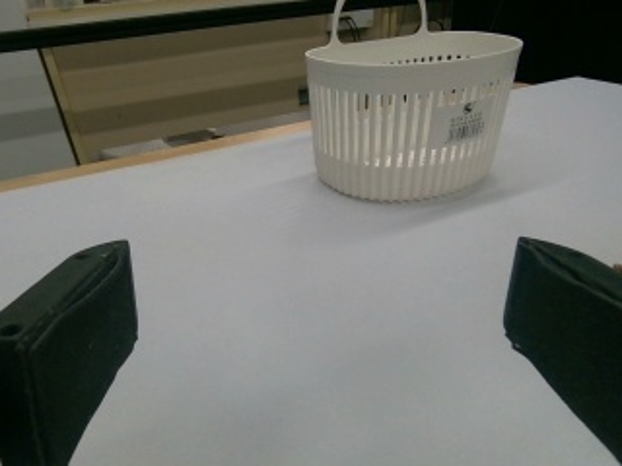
the spot at pixel column 368, row 323 vs the spot at pixel column 453, row 433 farther	the spot at pixel column 368, row 323
distance from camera to the spot at pixel column 212, row 270	25.9 centimeters
the spot at pixel column 49, row 251 camera distance	28.2 centimeters
the spot at pixel column 203, row 193 camera range	35.6 centimeters
